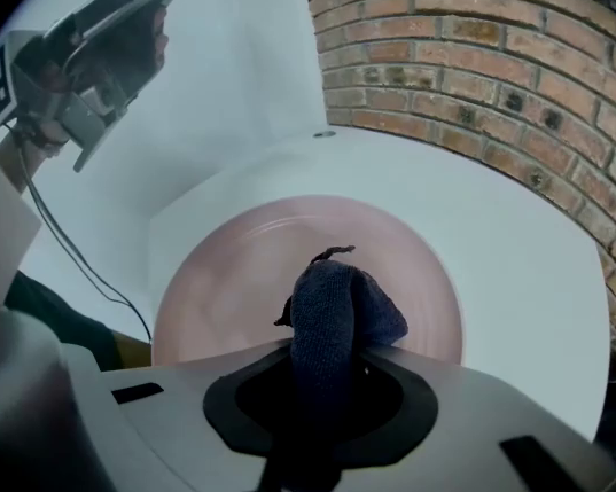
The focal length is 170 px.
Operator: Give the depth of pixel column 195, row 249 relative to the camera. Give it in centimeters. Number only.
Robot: 18.7
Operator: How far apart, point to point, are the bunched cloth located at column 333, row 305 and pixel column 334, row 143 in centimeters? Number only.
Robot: 42.3
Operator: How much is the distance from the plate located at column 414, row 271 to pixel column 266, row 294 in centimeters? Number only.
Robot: 14.0
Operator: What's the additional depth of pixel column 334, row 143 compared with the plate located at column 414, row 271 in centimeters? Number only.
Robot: 25.8
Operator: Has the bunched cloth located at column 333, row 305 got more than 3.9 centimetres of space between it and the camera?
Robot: yes
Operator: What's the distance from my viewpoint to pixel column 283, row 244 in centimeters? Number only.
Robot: 19.7
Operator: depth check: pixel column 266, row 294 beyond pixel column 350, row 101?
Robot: no
